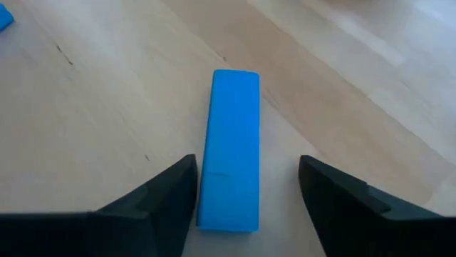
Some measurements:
wrist-cam vertical offset from the gripper axis to the blue block near (229, 210) (cm; positive means down): +0.7
lateral move to align with the blue block near (229, 210) (cm; positive means right): -1.0
